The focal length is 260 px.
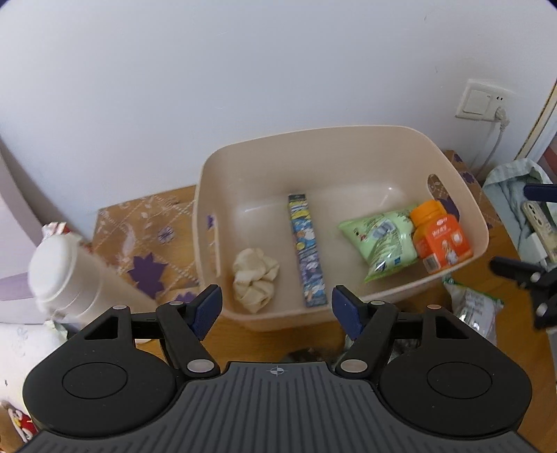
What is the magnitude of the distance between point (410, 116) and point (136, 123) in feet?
1.428

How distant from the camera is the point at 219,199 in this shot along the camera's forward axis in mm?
320

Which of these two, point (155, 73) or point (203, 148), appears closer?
point (155, 73)

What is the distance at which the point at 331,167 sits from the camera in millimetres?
341

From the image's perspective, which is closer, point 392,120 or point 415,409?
point 415,409

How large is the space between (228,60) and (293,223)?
22.3 cm

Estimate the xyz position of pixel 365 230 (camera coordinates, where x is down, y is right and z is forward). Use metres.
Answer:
(0.000, 0.104, 0.300)

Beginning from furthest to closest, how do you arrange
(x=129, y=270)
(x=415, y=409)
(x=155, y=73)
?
1. (x=129, y=270)
2. (x=155, y=73)
3. (x=415, y=409)

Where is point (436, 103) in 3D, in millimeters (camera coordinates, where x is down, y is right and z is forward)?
(-219, 272, 345)

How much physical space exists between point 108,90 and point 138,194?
20.0 cm

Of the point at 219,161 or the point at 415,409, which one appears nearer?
the point at 415,409

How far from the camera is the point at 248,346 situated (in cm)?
28.4

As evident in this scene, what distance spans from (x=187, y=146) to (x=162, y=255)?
162 mm

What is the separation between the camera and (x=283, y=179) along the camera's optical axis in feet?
1.119

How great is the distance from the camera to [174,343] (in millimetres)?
70

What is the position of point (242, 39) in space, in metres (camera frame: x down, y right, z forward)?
(-0.224, -0.042, 0.240)

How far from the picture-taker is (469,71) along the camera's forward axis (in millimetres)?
280

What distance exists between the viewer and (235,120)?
33.0cm

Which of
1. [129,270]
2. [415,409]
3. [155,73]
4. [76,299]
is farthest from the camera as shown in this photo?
[129,270]

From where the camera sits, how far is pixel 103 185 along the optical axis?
370 mm

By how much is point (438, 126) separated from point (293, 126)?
0.280 metres

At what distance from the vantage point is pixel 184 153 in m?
0.357

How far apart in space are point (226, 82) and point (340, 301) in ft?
0.946
